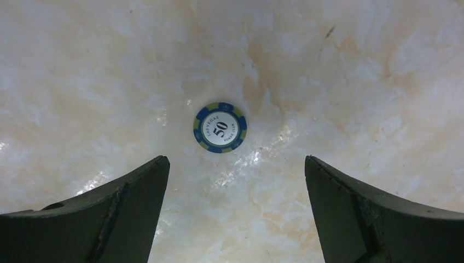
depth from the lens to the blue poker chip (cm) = 18
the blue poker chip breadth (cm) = 4
